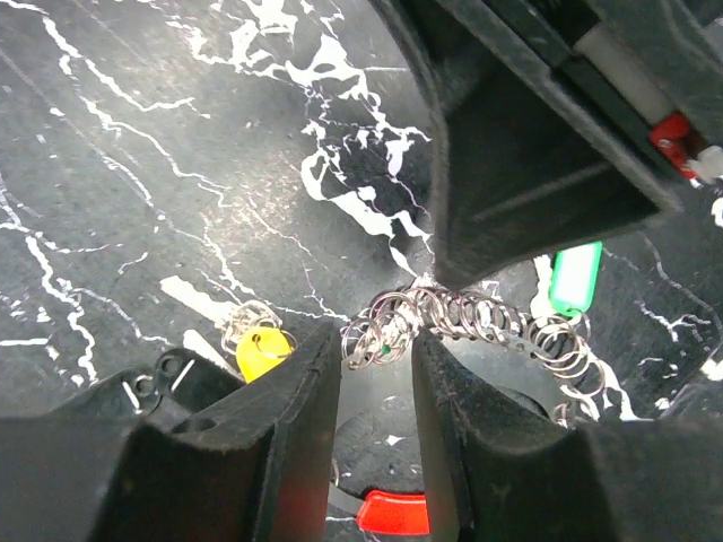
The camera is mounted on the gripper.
- Which arrow key, right or left, moves a cursor on this image from the small green tag at (578, 260) toward the red plastic segment at (392, 514)?
- Left.
- With scissors working down from the picture's top, which of the red plastic segment at (392, 514) or the yellow key at (262, 350) do they reach first?
- The yellow key.
- If this image were projected onto a thin translucent screen, which side of the small green tag at (578, 260) would the red plastic segment at (392, 514) seem to be on, right or left, to someone standing beside the projector?
- Left.
- Using the usual image convention with the origin at the top-left corner, which has a smaller row index: the yellow key at (262, 350) or the small green tag at (578, 260)?
- The small green tag.
- To get farther from the yellow key at (262, 350), which way should the gripper slide sideways in the camera's view, left or right?
- Right.
